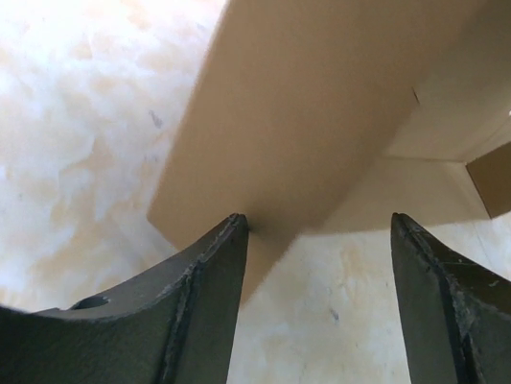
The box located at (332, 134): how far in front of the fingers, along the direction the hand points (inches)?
0.3 in
